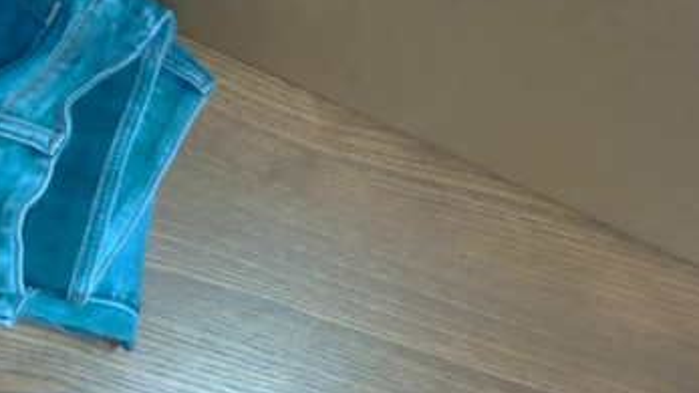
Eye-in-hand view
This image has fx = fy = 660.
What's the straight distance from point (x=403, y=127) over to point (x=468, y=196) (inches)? about 3 in
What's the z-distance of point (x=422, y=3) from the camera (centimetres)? about 38 cm
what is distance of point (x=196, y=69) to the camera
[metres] about 0.39 m
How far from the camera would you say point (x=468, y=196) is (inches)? about 21 in
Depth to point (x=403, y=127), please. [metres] about 0.51 m
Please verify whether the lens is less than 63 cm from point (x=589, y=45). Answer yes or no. yes
